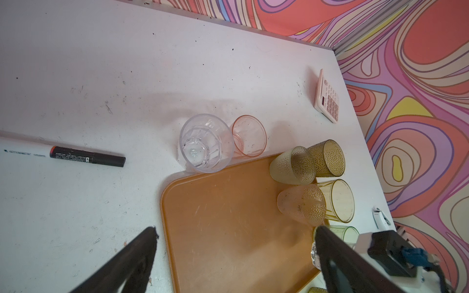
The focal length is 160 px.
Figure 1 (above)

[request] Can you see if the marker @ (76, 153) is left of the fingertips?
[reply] yes
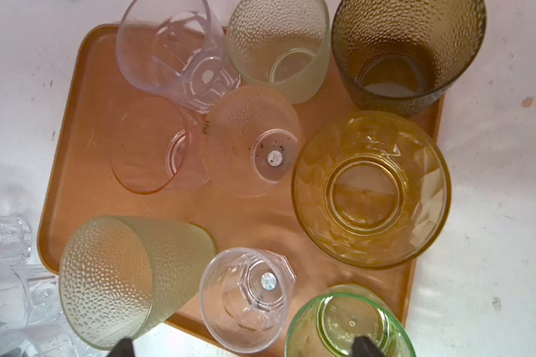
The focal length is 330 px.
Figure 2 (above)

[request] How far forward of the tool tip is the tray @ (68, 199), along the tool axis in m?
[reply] 0.269
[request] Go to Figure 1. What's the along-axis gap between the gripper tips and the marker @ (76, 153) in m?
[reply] 0.137
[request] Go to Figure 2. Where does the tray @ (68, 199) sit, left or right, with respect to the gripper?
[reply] left
